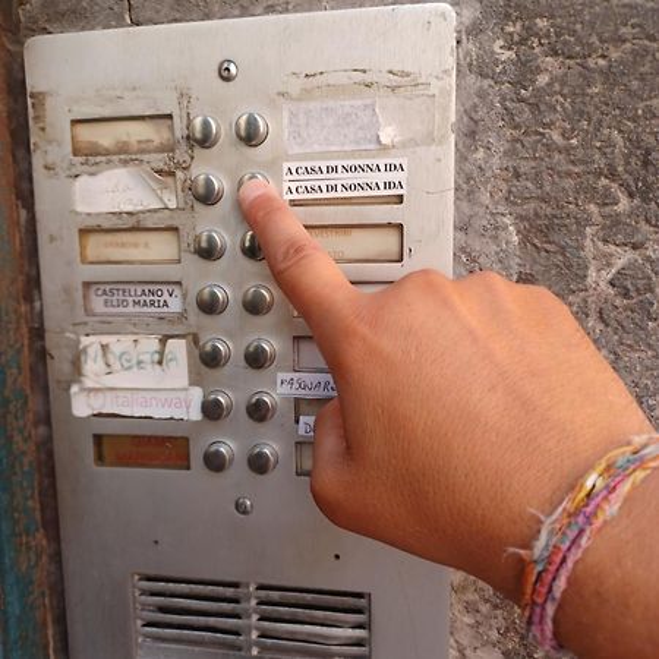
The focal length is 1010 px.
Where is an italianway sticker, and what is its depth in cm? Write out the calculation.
Position in the image: (138, 403)
Opposite edges: (71, 401), (199, 404)
Size in pixels = √((199 − 71)² + (404 − 401)²) = 128 px
Physical size ≈ 6.4 cm
Distance = focal length × physical size ÷ size in pixels = 1010 × 6.4 ÷ 128 = 50.5 cm
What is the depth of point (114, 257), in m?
0.495
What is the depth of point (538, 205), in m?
0.483
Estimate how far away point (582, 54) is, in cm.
46.8
